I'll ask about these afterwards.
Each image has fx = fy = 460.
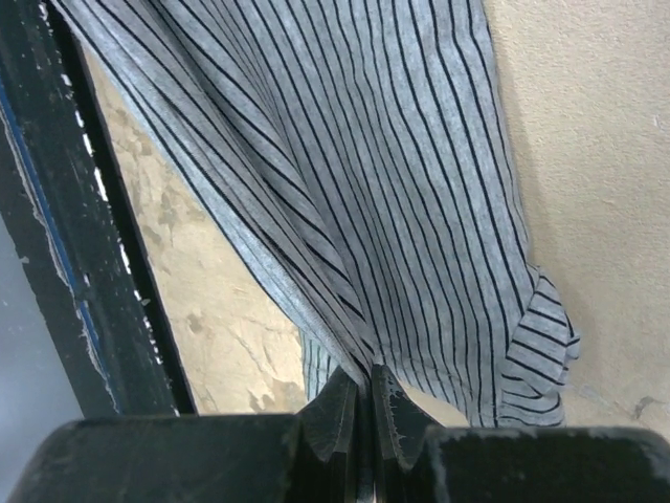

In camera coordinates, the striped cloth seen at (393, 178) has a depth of 6.6 in.
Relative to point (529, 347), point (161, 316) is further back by 5.8 in.
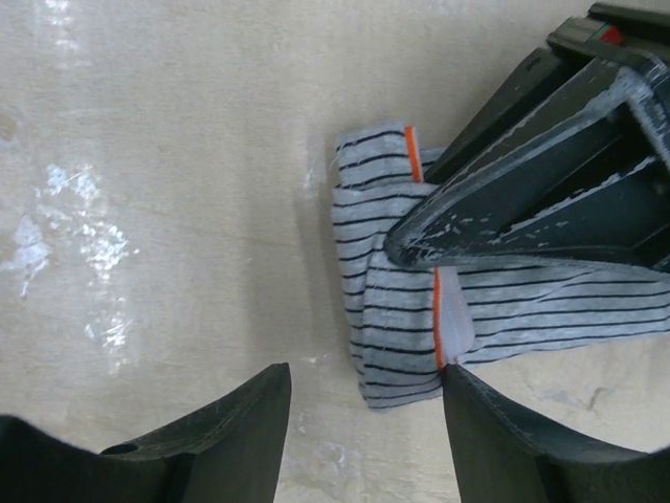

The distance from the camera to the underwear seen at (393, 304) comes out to 6.0 in.
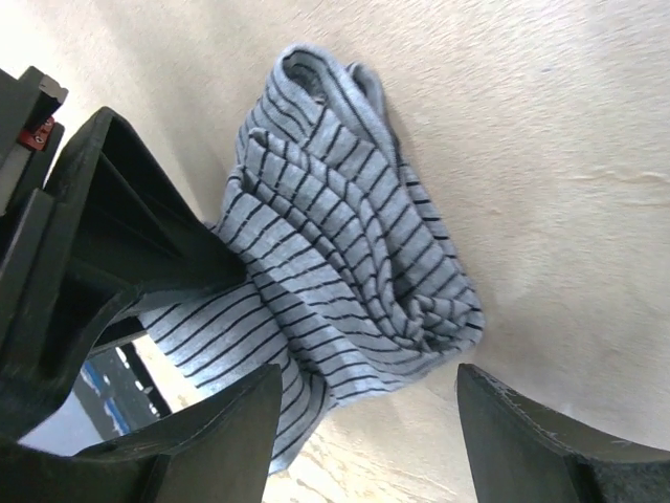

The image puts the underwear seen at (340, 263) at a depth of 5.9 in.
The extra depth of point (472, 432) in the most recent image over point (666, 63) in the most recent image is 1.2 in.
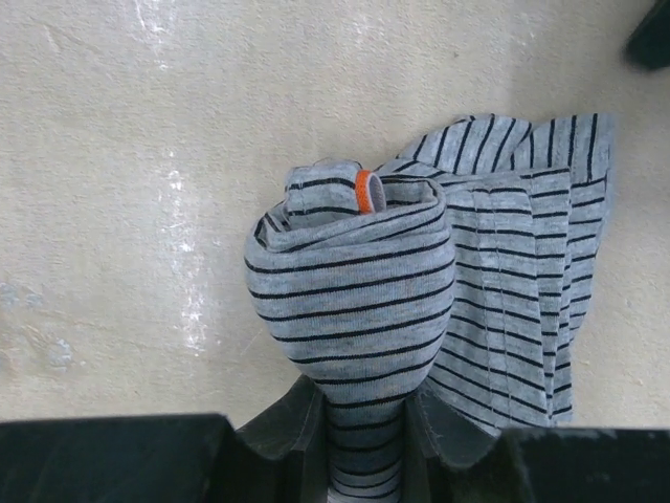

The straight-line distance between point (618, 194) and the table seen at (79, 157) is 7.0 in.
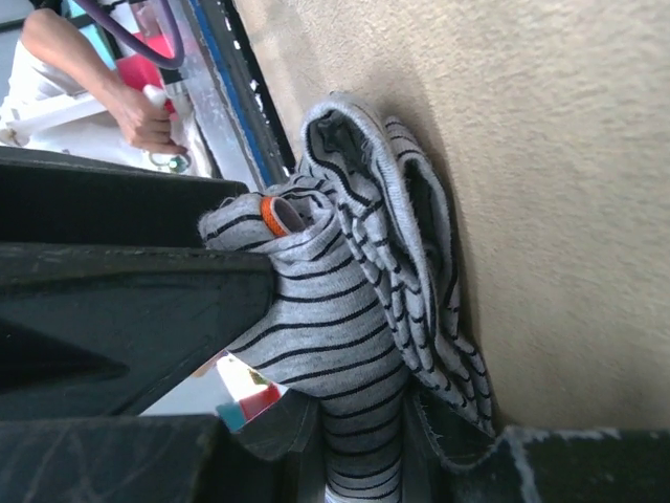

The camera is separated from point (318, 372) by 4.1 in.
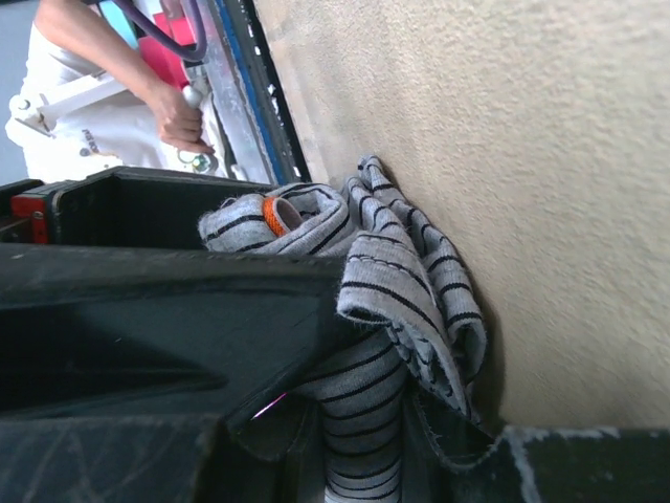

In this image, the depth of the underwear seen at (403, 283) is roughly 3.3 in.
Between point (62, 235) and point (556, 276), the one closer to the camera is point (556, 276).
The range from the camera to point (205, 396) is 3.5 in.
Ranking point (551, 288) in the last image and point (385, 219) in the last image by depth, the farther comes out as point (385, 219) in the last image.
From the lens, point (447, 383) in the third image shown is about 6.5 in away.
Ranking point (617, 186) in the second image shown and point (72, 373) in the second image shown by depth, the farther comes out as point (72, 373) in the second image shown.
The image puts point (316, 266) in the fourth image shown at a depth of 4.0 in.
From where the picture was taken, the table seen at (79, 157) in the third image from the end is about 5.9 in away.
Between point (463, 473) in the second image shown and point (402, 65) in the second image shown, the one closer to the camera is point (463, 473) in the second image shown.
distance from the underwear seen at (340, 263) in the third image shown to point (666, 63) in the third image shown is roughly 4.0 in
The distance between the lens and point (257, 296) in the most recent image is 3.4 in.
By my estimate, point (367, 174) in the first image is 6.8 in from the camera.
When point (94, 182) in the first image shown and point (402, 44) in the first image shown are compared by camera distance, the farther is point (94, 182) in the first image shown.
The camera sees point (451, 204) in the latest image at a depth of 3.3 in.
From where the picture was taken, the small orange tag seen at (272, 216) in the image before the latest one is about 4.2 in away.
